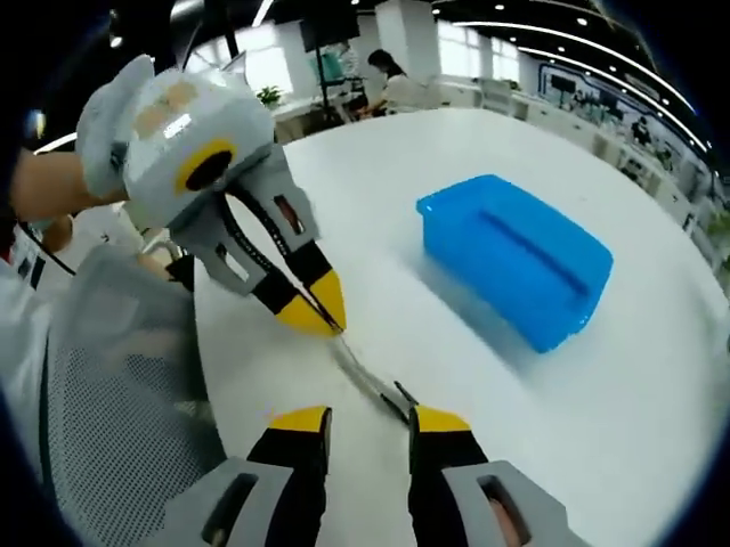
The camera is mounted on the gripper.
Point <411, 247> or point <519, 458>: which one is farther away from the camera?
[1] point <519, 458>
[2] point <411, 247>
[2] point <411, 247>
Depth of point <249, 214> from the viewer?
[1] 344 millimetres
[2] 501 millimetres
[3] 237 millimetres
[1] 344 millimetres
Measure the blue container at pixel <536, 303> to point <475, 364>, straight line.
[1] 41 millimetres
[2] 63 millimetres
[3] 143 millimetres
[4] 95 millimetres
[2] 63 millimetres
